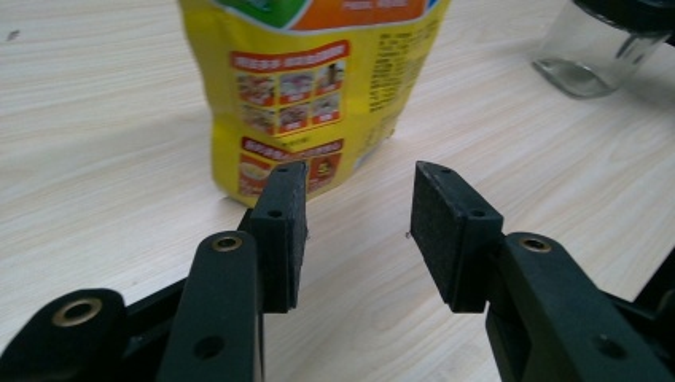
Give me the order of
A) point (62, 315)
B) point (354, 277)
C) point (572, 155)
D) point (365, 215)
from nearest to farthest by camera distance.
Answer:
point (62, 315)
point (354, 277)
point (365, 215)
point (572, 155)

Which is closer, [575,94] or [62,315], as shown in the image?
[62,315]

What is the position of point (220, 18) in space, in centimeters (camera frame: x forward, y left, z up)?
(11.2, 3.8, 5.6)

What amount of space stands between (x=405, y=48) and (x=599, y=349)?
0.444 feet

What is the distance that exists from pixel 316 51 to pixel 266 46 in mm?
20

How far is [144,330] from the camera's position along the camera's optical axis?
0.064 meters

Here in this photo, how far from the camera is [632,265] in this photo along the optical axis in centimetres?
21.5

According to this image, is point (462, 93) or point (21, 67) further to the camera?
point (462, 93)

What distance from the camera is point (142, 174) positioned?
19.6 centimetres

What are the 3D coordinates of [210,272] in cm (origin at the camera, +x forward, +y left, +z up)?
(6.5, 2.4, -1.5)

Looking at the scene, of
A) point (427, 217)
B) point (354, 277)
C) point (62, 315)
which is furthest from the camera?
point (354, 277)

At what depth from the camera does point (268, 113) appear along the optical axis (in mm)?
138

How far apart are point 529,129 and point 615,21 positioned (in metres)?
0.115

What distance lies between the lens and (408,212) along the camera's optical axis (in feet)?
0.693

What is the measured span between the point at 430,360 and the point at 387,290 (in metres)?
0.037

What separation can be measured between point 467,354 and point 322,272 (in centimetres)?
7.9

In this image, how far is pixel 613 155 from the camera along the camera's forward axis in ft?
0.941

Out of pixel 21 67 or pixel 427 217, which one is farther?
pixel 21 67

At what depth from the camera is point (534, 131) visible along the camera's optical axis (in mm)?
288

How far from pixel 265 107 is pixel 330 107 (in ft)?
0.106

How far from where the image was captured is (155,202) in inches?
7.33

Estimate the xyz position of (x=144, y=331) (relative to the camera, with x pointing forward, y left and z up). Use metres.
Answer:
(0.064, 0.036, -0.026)

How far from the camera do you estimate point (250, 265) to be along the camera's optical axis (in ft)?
0.220
